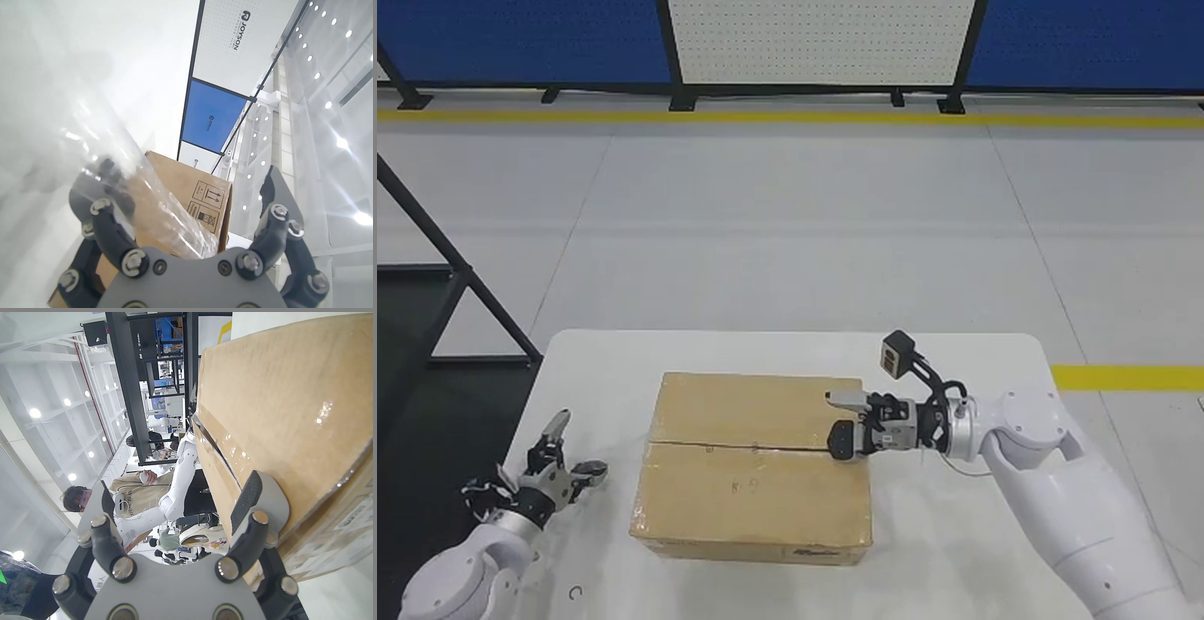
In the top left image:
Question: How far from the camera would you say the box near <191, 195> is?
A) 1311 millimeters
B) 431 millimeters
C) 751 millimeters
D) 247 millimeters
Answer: D

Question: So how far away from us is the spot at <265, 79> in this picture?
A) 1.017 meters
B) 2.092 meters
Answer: B

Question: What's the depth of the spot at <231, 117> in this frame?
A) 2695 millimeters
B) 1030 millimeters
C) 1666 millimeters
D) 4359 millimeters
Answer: A

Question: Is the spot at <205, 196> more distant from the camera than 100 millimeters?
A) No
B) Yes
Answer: B

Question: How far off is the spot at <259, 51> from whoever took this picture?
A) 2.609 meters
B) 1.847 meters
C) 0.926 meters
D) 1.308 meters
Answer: B

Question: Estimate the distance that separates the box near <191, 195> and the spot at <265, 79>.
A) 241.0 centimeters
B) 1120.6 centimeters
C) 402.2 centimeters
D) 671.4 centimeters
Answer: A

